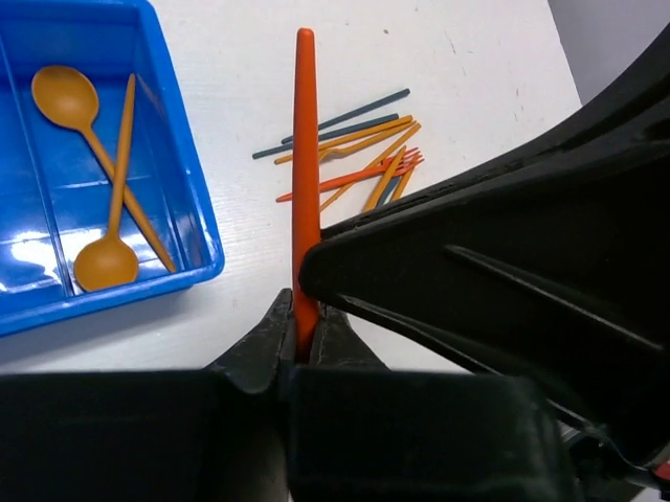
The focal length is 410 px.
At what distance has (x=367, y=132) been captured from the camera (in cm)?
44.8

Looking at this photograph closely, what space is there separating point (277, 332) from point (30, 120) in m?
0.31

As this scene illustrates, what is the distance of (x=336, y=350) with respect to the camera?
0.295ft

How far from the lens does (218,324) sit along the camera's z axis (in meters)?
0.34

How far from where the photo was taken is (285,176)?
0.39 m

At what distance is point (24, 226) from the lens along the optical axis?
28.5cm

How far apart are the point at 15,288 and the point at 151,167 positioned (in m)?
0.13

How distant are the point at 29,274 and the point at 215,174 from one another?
0.16 metres

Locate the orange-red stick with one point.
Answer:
(305,157)

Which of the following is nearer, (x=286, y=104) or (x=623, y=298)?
(x=623, y=298)

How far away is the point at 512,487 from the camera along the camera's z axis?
0.03 meters

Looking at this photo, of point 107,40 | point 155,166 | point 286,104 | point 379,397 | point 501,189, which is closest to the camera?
point 379,397

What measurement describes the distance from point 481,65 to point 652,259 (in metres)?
0.57

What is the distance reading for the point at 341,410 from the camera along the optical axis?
0.109 ft

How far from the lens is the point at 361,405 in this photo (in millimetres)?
33

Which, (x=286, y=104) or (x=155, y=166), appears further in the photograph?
(x=286, y=104)

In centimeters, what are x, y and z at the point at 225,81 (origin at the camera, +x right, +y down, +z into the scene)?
(-9.5, -16.3, 38.3)

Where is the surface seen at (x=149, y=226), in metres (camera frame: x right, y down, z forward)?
(-0.138, -0.022, 0.317)
